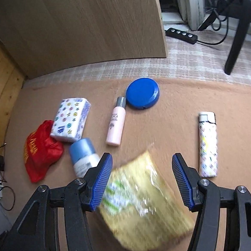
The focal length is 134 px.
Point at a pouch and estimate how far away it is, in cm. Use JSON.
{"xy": [38, 150], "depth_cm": 18.0}
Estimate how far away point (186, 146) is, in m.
0.162
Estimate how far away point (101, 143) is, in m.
0.198
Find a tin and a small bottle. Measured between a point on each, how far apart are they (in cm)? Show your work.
Tin: at (142, 93), depth ≈ 19.2 cm
Small bottle: at (116, 122), depth ≈ 18.1 cm
Difference across the image ≈ 5.6 cm
Depth difference = 19.2 - 18.1 = 1.1 cm
Distance = sqrt(difference across the image^2 + depth difference^2) = sqrt(5.6^2 + 1.1^2) = 5.7 cm
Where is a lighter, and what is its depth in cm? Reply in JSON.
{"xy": [207, 144], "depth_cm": 14.6}
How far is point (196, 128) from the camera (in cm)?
16.6
